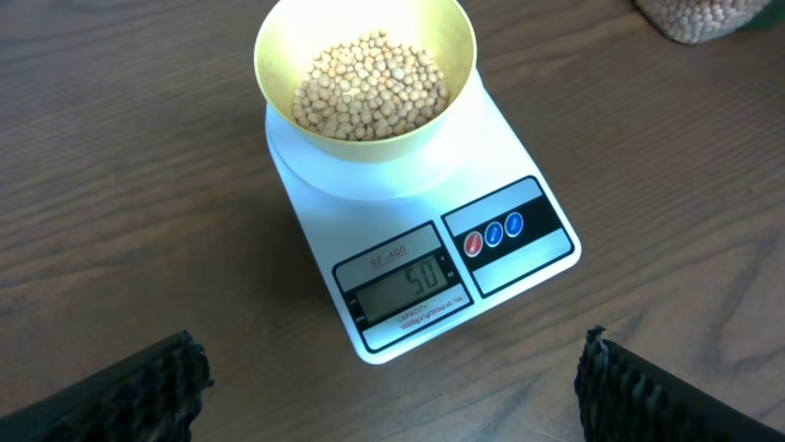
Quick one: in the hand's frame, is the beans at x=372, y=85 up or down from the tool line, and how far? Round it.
4 centimeters up
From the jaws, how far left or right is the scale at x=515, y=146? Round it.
8 centimeters right
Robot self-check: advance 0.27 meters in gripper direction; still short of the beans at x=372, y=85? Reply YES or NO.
NO
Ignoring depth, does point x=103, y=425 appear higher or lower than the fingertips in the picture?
lower
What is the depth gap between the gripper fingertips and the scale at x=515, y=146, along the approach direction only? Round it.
19 centimeters
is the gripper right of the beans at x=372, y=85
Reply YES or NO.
YES
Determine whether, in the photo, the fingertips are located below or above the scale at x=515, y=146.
below
